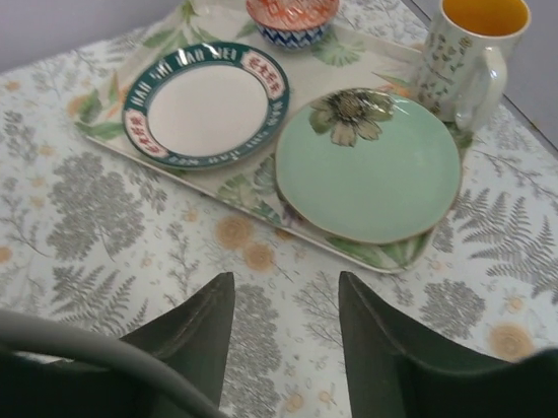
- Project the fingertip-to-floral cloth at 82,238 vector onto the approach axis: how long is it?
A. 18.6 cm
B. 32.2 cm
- A.
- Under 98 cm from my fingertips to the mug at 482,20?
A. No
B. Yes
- B.
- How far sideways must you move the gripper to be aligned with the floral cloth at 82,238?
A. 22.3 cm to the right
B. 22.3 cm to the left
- B.
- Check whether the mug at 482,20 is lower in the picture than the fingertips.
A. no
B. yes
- A.
